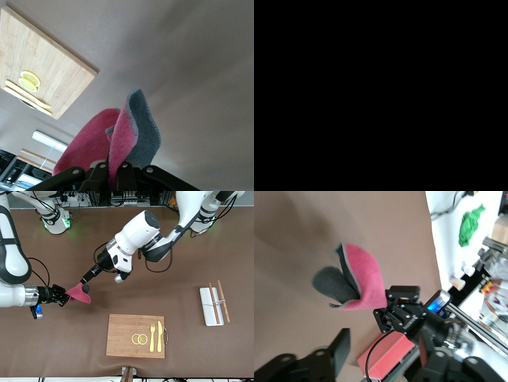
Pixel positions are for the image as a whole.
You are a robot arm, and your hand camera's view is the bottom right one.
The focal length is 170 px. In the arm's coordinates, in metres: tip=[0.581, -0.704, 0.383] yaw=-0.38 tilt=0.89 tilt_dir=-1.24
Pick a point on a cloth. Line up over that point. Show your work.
Cloth: at (361, 281)
Going straight down, the gripper lands at: (286, 221)
Offset right in the image ≈ 0.054 m
Offset up in the image ≈ -0.055 m
Image right, in the arm's axes = (cos(yaw), sin(yaw)) = (cos(-0.38), sin(-0.38)) = (0.929, -0.371)
Image up, in the arm's axes = (-sin(yaw), cos(yaw)) = (0.371, 0.929)
Move = offset right × image right + offset up × image up = 0.054 × (0.929, -0.371) + (-0.055) × (0.371, 0.929) = (0.030, -0.071) m
New position = tip + move = (0.581, -0.704) + (0.030, -0.071) = (0.611, -0.775) m
Distance to move = √(0.030² + (-0.071)²) = 0.077 m
Lined up before the move (within 0.02 m)? 0.077 ≥ 0.02, so no
